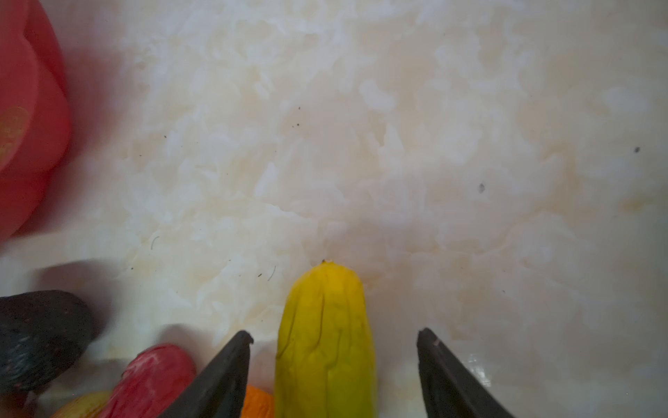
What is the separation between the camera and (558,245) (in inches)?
4.75

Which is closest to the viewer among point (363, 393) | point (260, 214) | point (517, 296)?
point (363, 393)

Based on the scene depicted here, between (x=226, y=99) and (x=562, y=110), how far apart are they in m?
0.209

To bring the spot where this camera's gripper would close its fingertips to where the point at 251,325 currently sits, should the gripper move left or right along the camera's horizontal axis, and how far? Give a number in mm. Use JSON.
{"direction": "left", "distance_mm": 49}

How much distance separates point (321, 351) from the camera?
0.288ft

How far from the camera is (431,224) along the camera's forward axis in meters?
0.134

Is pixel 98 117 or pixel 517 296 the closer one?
pixel 517 296

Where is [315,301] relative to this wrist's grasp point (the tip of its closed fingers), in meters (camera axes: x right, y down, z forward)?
(-0.006, -0.016, 0.001)

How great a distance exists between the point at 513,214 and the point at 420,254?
0.053m

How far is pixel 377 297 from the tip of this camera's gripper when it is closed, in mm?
49

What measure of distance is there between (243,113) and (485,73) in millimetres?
157

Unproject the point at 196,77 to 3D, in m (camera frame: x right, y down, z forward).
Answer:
(-0.103, -0.094, 0.178)

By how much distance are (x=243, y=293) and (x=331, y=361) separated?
0.278 ft

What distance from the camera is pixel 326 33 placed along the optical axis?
0.161m

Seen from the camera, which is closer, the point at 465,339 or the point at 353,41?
the point at 465,339

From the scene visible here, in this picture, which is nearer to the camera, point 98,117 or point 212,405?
point 212,405

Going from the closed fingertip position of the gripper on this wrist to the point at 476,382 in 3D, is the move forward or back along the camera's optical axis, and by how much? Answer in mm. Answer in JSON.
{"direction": "back", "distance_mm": 29}

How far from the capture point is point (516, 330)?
0.393ft

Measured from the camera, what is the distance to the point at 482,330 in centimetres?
12.3

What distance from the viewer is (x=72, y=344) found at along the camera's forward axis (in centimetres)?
13.7

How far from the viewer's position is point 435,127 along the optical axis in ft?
0.459

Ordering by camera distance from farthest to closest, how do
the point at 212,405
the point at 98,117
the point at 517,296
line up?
the point at 98,117, the point at 517,296, the point at 212,405

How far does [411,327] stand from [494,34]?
0.168 metres

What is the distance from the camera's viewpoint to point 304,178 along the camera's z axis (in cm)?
15.2

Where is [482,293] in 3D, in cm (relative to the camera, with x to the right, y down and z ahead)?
(8.0, 4.2, 12.5)

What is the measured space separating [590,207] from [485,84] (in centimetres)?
8.2

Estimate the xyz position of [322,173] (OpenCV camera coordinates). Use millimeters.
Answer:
(-6, -21, 150)
